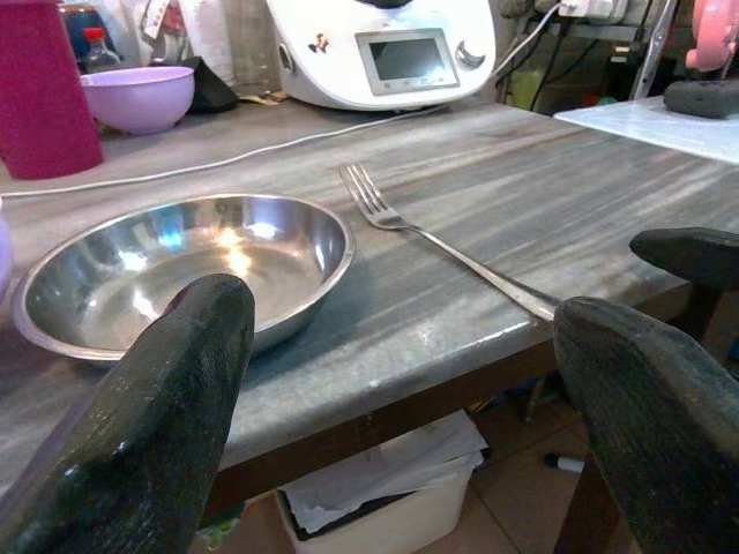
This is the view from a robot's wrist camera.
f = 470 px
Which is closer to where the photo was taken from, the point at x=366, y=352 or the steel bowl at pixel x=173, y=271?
point at x=366, y=352
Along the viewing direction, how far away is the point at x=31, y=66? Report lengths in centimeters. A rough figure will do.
40
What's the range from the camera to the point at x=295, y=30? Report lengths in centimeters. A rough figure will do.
55
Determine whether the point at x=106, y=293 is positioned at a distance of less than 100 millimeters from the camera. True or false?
False.
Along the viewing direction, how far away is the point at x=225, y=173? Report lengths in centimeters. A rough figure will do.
43
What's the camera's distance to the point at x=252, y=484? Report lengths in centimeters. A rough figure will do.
20
